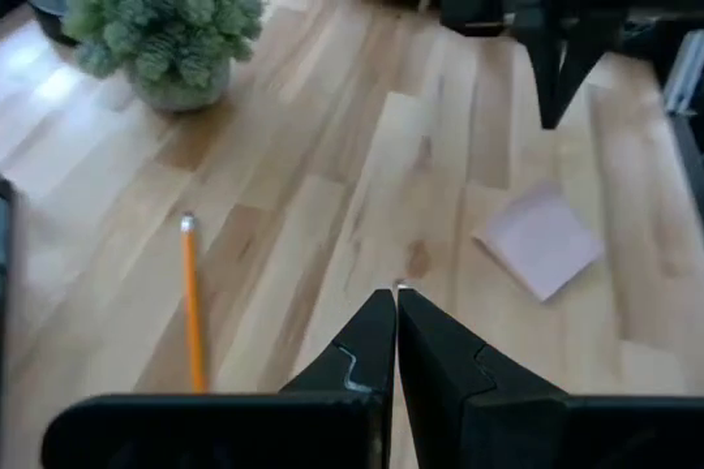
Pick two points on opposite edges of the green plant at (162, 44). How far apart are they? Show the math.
Actual size ≈ 12.2 cm
Endpoints: (80, 44), (250, 44)
Size in the image = 250 - 80 = 170 px
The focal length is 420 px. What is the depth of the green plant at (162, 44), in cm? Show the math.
Distance = focal length × actual size / size in the image = 420 × 12.2 / 170 = 30.1 cm
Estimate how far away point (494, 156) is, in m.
0.41
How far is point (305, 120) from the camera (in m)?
0.41
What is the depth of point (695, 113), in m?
0.58
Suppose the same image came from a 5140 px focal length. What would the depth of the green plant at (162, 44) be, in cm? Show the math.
Distance = focal length × actual size / size in the image = 5140 × 12.2 / 170 = 368.9 cm
